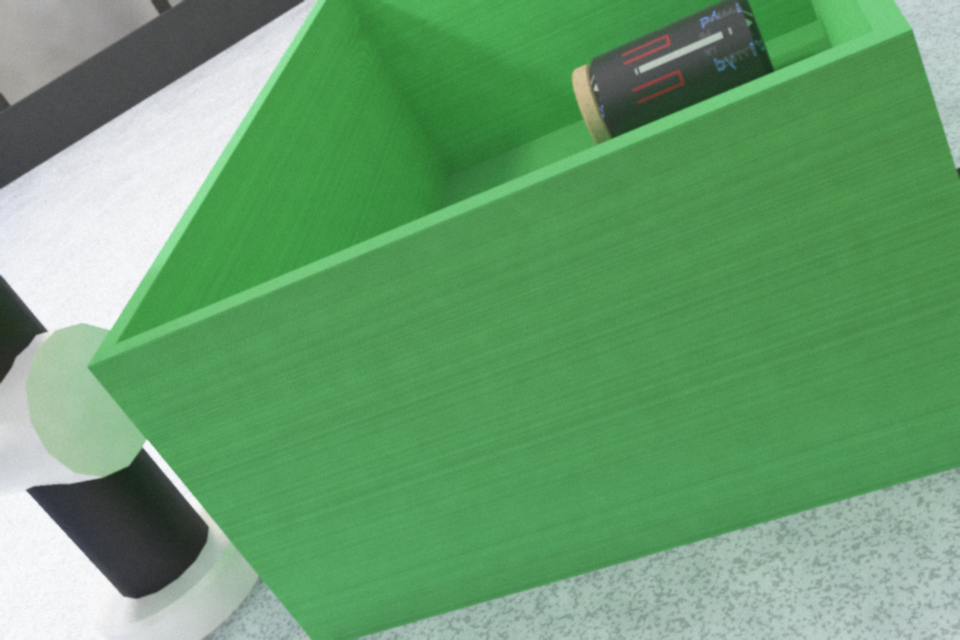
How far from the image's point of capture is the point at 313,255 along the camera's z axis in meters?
0.802

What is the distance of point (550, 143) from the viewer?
1.085 m

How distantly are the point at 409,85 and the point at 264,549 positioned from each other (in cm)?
58.8

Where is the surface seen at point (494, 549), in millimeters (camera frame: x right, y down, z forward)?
(8, 121, 604)

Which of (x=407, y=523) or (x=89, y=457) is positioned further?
(x=89, y=457)

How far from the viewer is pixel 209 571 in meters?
0.714

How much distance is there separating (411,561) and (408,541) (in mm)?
15

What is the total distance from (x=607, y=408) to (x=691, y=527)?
0.088 metres

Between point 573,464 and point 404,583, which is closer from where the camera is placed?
point 573,464

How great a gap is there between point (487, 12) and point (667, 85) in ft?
0.707

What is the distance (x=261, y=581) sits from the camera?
742 millimetres

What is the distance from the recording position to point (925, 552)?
1.693 ft

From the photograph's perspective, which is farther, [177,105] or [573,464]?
[177,105]

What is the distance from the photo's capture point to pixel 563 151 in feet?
3.463

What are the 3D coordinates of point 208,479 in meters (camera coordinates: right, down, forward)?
(-0.141, 0.083, 0.594)

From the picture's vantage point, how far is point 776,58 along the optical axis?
99.8cm

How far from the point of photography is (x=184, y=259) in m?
0.649

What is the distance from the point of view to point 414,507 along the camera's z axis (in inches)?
23.30

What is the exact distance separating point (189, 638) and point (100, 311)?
69.5 cm

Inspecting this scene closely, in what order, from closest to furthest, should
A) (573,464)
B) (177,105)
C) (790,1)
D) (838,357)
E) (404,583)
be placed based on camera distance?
(838,357) → (573,464) → (404,583) → (790,1) → (177,105)

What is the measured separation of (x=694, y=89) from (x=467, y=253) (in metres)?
0.470

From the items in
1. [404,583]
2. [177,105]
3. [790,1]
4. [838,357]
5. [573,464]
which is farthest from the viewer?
[177,105]

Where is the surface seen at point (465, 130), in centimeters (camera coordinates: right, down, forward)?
(-1.4, -18.4, 111.2)
